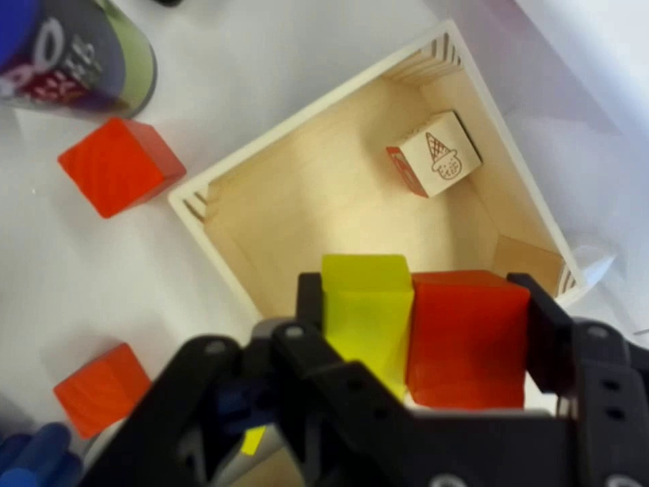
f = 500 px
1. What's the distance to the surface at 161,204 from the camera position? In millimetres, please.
About 243 mm from the camera.
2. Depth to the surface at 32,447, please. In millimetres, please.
Looks like 232 mm.
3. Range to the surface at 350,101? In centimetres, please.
The surface at 350,101 sits about 24.5 cm away.
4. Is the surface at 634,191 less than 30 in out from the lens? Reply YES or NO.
YES
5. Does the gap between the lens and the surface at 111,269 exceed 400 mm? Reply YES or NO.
NO
